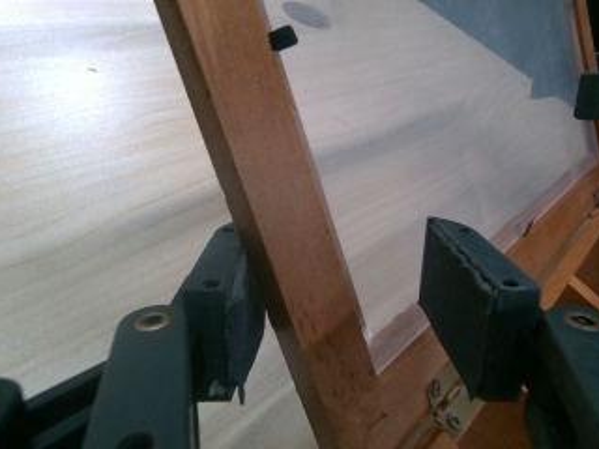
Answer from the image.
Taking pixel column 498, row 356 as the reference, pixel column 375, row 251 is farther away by 3.5 centimetres.
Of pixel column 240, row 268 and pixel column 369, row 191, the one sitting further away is pixel column 369, row 191.
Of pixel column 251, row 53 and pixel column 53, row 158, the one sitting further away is pixel column 53, row 158.
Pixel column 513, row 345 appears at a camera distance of 6.7 centimetres.
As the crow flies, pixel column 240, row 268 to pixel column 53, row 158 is 15.1 centimetres.
